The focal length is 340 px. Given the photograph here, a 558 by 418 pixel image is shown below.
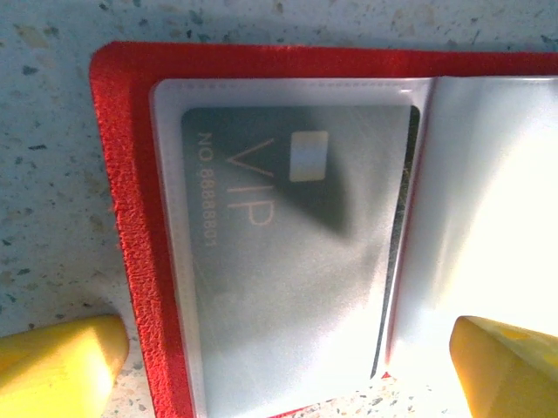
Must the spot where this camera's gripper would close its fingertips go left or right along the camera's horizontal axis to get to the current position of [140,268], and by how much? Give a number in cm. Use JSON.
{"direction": "left", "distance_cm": 3.2}

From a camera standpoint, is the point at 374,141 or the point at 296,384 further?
the point at 296,384

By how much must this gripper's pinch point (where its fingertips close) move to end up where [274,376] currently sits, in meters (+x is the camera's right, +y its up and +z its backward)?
(-0.003, -0.014, -0.003)

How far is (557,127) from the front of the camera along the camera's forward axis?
0.089 metres

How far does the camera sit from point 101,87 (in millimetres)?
61

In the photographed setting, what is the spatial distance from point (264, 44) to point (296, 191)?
3.3 centimetres

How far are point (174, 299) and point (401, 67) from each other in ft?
0.250

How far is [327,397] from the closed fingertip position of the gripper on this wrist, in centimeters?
3.2

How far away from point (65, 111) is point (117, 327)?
57 millimetres

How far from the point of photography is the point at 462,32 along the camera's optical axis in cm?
8.4

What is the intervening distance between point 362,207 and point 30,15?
78mm

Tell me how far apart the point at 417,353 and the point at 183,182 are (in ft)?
0.302

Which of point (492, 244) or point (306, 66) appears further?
point (492, 244)

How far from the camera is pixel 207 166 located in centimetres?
7.0

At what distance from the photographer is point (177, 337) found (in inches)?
3.35

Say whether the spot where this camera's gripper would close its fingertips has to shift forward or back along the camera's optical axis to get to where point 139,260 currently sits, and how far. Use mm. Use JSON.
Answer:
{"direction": "back", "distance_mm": 18}

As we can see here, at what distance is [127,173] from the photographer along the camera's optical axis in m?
0.068

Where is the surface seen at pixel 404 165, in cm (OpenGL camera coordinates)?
(3.1, 1.1, -8.3)

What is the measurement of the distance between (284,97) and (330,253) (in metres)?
0.039

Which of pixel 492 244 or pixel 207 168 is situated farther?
pixel 492 244

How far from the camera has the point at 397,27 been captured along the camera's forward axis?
7.9cm

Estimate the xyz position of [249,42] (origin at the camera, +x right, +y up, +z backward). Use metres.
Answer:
(-0.006, 0.036, -0.073)

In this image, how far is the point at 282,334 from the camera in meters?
0.091

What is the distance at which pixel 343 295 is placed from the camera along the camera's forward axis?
92 mm

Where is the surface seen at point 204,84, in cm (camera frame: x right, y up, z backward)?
(-1.4, 2.4, -6.5)
